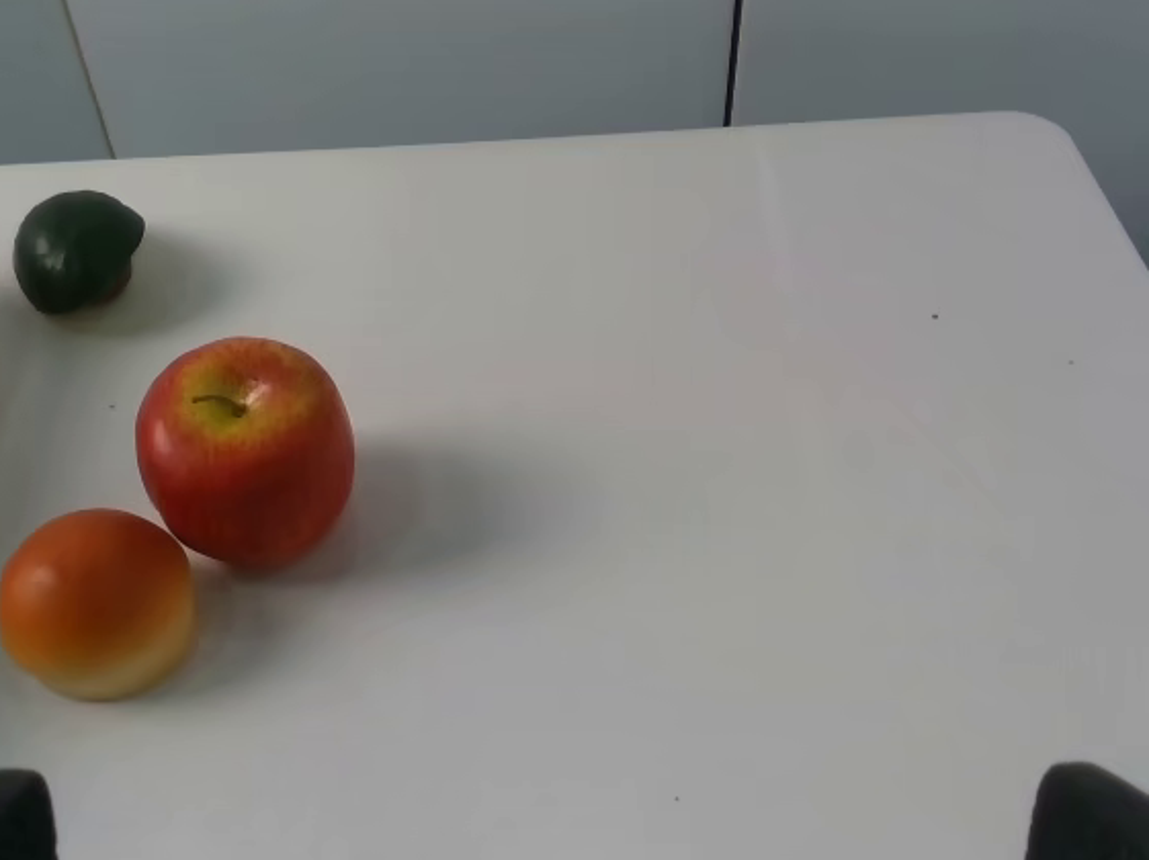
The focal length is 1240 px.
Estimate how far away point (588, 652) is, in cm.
45.0
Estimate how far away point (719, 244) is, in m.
0.599
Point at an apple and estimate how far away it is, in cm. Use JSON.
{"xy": [244, 447], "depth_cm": 43.6}
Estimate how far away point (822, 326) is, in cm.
55.8
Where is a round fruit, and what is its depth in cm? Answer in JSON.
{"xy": [97, 603], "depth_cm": 41.6}
